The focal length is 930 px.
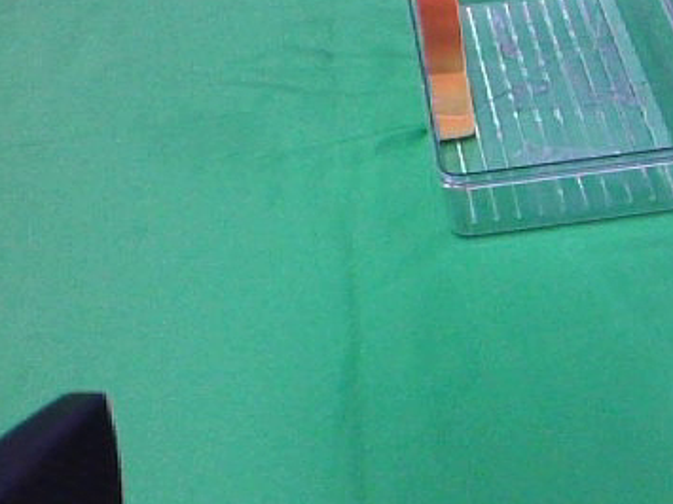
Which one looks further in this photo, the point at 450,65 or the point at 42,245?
the point at 42,245

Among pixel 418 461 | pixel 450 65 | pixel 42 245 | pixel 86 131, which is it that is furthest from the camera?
pixel 86 131

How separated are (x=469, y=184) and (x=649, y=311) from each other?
0.098m

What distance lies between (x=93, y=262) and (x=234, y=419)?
11.5cm

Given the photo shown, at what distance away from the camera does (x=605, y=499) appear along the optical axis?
14.15 inches

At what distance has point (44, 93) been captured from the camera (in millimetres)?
540

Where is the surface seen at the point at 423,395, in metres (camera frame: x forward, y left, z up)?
(0.396, -0.037, -0.060)

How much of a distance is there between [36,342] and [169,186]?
0.327 ft

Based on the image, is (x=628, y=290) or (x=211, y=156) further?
(x=211, y=156)

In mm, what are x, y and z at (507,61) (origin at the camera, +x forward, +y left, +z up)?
(511, -95, 106)

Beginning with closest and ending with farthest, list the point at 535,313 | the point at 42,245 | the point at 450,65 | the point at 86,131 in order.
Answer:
the point at 535,313
the point at 450,65
the point at 42,245
the point at 86,131

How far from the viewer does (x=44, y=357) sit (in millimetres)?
434

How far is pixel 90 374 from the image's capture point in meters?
0.426

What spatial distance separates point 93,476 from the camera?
0.116 m

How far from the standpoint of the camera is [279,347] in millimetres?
420

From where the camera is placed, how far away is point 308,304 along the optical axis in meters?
0.432

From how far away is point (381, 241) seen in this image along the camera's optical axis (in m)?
0.447

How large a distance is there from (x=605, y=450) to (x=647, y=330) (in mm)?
60

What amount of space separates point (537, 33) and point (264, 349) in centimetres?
24.4

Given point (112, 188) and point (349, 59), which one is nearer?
point (112, 188)

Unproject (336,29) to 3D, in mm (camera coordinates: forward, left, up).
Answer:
(545, 0, 130)

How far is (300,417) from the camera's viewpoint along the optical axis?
39.9 cm
